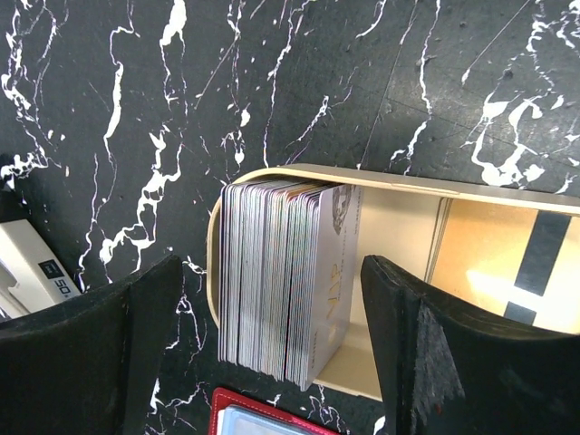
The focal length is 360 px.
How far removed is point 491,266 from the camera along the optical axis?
0.168 m

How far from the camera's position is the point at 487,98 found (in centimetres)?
15.9

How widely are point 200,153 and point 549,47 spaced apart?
0.179m

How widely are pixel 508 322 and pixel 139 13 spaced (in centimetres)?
23.8

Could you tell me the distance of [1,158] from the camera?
274mm

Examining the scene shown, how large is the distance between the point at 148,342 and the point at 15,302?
0.730ft

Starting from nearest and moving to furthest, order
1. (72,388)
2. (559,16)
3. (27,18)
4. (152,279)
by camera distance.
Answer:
(72,388) < (152,279) < (559,16) < (27,18)

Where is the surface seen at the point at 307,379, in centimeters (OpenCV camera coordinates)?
(0.8, 7.0, 15.7)

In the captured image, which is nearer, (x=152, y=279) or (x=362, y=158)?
(x=152, y=279)

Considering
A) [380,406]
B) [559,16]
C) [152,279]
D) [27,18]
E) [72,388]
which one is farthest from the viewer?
[27,18]

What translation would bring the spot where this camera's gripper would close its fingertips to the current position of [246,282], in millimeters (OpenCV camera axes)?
(-11, 10, 5)

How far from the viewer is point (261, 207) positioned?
0.473 ft

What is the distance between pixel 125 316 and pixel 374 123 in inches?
5.56

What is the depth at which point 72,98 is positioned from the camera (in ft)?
0.778

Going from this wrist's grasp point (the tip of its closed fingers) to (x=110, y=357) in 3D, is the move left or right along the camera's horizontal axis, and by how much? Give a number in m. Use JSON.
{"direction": "left", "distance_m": 0.035}

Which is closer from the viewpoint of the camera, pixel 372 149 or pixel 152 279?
pixel 152 279

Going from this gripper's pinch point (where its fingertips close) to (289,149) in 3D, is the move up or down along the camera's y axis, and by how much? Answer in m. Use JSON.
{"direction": "up", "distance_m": 0.056}

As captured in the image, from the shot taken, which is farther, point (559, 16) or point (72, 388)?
point (559, 16)

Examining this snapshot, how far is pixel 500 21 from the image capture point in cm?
15.2

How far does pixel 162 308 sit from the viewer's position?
122mm

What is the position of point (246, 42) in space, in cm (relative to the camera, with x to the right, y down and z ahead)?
(-2.4, -9.6, 19.0)

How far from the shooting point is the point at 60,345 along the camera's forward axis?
2.57 inches

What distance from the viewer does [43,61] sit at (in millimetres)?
239

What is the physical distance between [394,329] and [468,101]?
0.115 metres

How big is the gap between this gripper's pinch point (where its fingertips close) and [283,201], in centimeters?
2.6

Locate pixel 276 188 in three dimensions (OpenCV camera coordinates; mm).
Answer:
(-6, -14, 149)
